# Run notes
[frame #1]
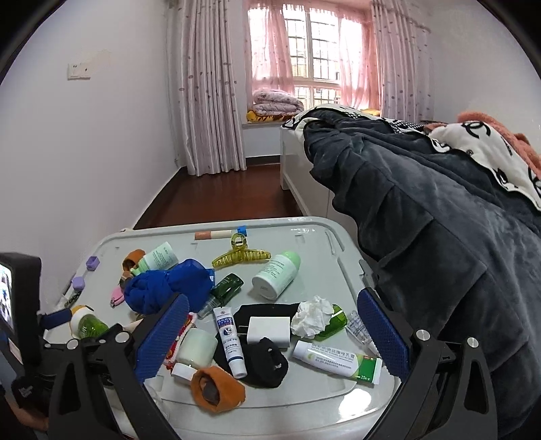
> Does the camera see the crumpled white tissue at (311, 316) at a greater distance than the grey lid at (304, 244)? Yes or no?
No.
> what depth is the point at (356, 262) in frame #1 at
Approximately 35.2 cm.
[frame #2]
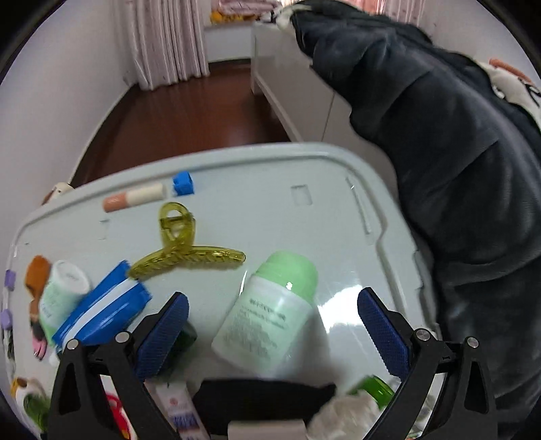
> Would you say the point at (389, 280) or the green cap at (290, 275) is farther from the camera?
The point at (389, 280).
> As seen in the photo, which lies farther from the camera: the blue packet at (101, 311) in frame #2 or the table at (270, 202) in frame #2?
The table.
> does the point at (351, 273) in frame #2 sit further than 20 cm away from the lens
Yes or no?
No.
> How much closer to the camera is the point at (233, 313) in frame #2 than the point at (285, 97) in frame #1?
159.6 cm.
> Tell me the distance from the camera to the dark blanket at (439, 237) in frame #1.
Approximately 21.2 cm.
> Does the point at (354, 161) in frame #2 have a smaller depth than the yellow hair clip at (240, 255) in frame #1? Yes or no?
Yes.
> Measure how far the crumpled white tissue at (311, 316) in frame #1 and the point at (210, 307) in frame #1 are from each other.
Approximately 15.3 cm.
